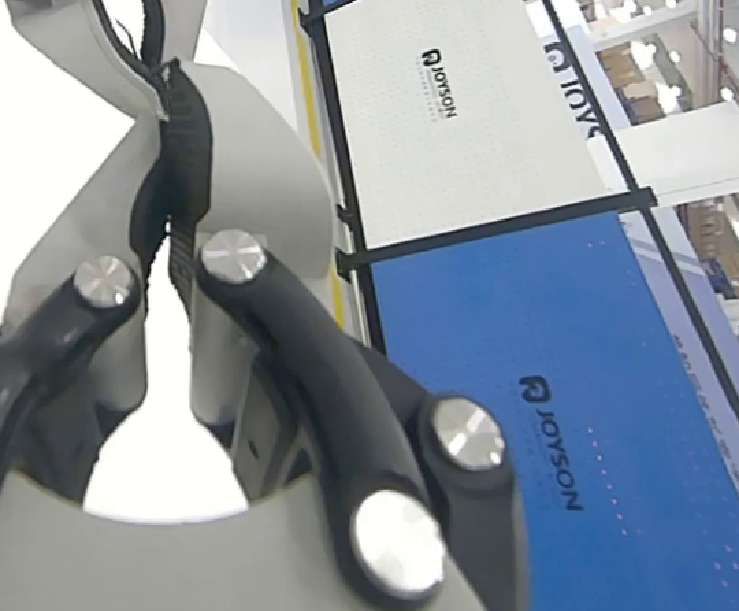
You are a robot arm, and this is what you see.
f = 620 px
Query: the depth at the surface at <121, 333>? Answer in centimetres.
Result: 8.2 centimetres.
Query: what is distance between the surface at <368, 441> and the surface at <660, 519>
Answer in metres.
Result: 1.886 metres.
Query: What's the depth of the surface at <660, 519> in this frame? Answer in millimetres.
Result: 1809 millimetres.
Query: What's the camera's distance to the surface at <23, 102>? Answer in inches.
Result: 12.7 inches.
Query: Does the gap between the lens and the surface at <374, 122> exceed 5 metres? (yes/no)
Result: No.
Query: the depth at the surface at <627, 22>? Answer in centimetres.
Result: 496.3 centimetres.
